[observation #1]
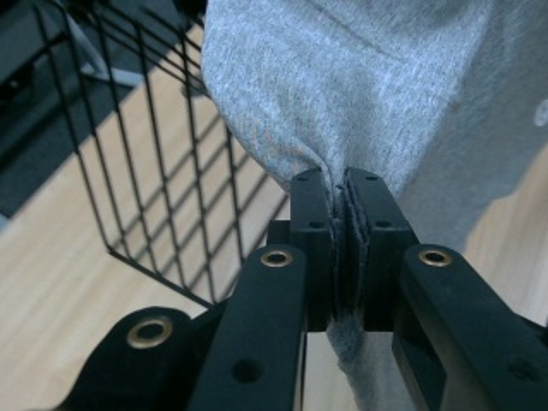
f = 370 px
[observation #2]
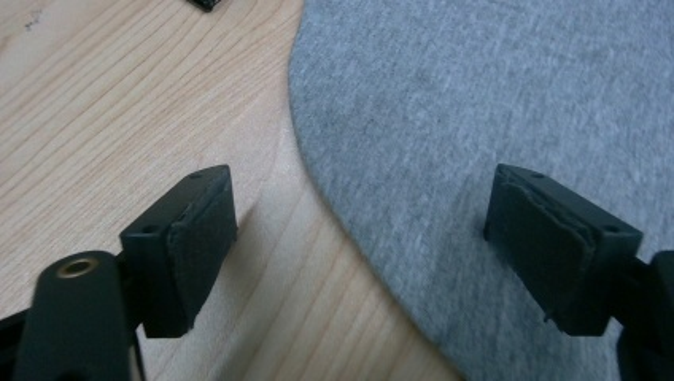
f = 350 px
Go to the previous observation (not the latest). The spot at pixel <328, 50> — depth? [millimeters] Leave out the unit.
137
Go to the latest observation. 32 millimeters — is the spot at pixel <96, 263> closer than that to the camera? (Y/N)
N
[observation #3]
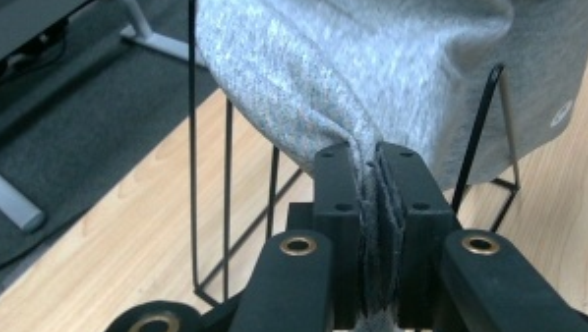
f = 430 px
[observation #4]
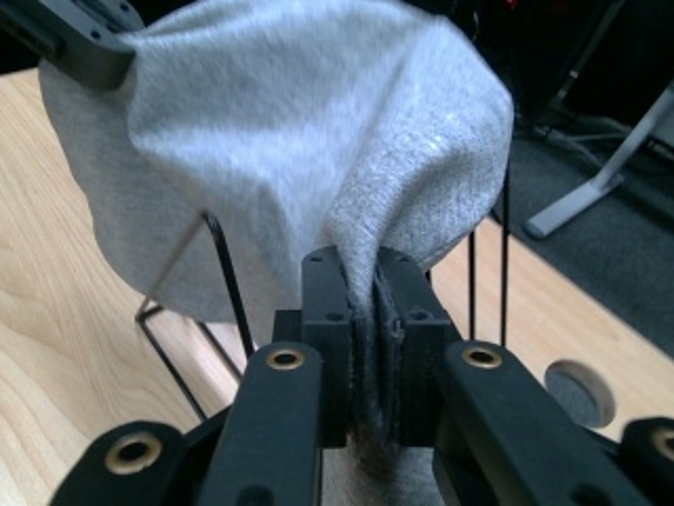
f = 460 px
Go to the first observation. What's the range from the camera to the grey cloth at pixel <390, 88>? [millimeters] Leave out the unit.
142
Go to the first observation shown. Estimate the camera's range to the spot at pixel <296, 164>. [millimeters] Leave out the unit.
126
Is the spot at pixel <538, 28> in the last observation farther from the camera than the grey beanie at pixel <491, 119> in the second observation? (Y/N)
Y
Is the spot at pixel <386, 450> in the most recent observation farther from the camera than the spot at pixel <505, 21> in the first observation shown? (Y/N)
N
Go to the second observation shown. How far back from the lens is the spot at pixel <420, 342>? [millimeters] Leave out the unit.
93
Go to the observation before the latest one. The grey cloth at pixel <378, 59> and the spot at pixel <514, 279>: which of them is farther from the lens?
grey cloth at pixel <378, 59>
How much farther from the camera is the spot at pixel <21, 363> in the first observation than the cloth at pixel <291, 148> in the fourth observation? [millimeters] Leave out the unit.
157
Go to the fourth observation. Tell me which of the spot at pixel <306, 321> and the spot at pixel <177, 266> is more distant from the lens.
spot at pixel <177, 266>
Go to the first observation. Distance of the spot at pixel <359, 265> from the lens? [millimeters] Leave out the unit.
87
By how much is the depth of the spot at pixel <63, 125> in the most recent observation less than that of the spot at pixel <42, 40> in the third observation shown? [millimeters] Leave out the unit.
1711
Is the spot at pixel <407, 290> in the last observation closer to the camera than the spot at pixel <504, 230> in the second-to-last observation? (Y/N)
Y
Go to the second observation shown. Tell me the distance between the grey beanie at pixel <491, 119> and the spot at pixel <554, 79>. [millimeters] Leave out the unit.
32
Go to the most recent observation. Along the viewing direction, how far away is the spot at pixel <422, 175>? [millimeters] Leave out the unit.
112
